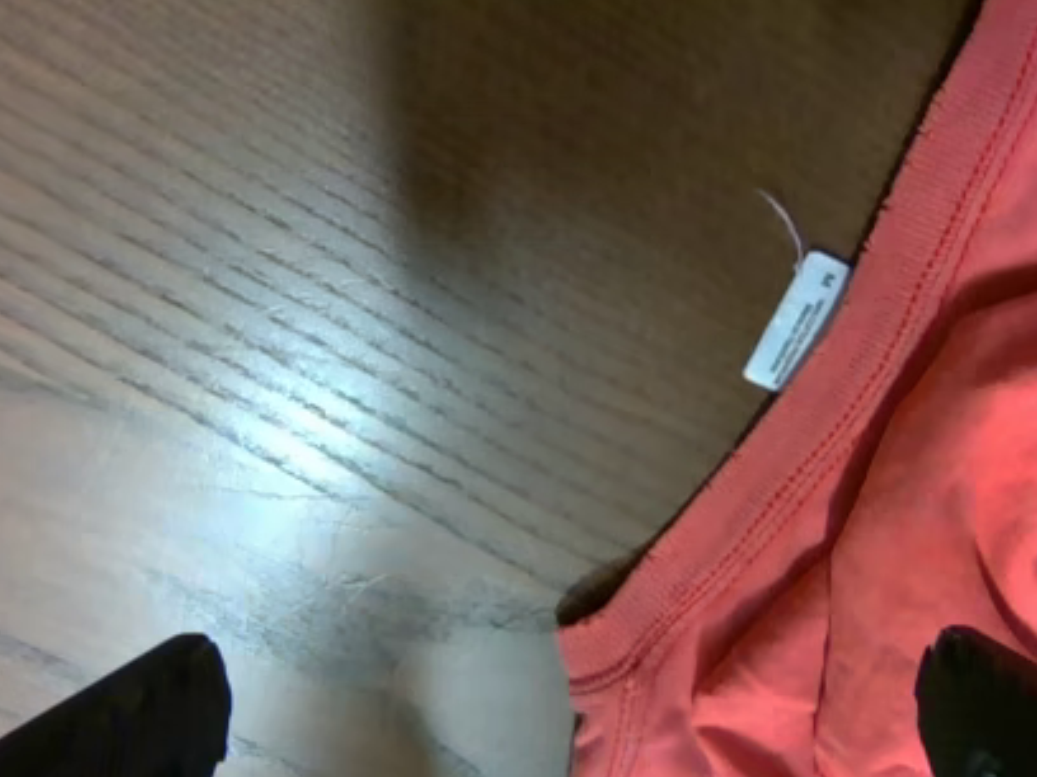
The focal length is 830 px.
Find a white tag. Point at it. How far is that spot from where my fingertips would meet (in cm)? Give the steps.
Where the fingertips would meet: at (568, 675), depth ≈ 9.5 cm
White tag: at (804, 313), depth ≈ 18.3 cm
Forward = object depth - fingertip depth = 18.3 - 9.5 = 8.8 cm
Right of the fingertips ≈ 5.1 cm
Down from the fingertips ≈ -4.9 cm
Straight-line distance = √(forward² + right² + down²) = √(8.8² + 5.1² + (-4.9)²) = 11.3 cm
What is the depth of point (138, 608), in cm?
19.1
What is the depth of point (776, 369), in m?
0.187
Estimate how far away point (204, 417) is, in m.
0.178
